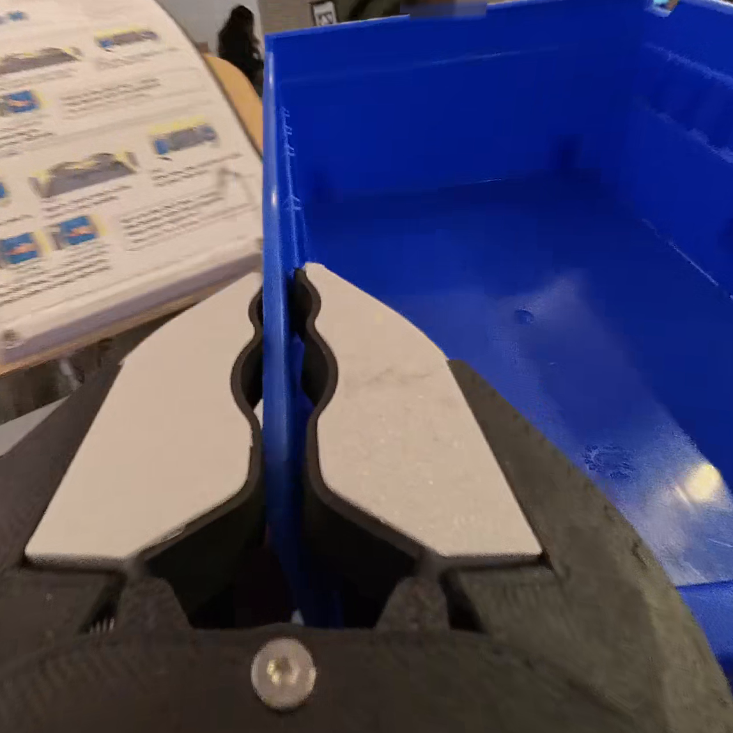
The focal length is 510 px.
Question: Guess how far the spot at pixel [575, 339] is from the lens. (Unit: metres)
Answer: 0.239 m

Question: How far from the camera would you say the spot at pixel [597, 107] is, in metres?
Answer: 0.309 m

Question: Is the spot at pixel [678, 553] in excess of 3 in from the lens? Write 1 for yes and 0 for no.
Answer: 1

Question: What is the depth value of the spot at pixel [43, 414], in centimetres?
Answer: 53.7 cm

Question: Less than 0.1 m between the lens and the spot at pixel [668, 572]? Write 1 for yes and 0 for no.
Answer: 0

